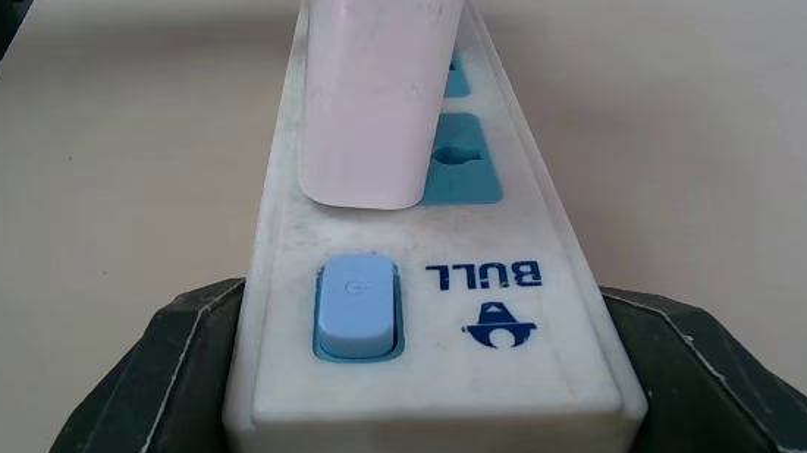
<question>To reach the power strip, which way would the pale blue switch need to slide across the image, right or left?</question>
<answer>Right.</answer>
<question>With respect to the image's vertical axis, is the pale blue switch displaced down or up from the power strip?</question>
<answer>Up.</answer>
<question>Does the pale blue switch span more than 2.5cm in width? (Y/N)</question>
<answer>N.</answer>
